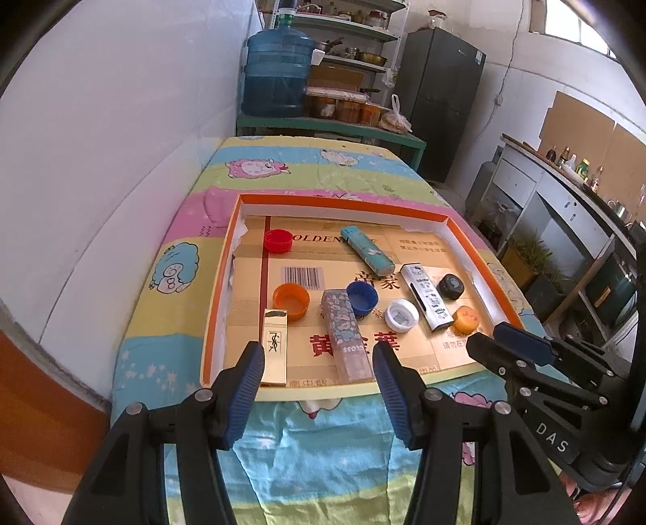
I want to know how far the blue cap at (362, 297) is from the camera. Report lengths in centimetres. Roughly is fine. about 22 cm
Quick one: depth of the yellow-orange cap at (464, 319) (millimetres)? about 219 mm
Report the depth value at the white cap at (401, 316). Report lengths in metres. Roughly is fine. about 0.22 m
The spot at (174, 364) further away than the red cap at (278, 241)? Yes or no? no
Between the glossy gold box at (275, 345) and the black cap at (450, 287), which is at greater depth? the black cap
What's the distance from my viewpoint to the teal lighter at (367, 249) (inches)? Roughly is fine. about 10 in
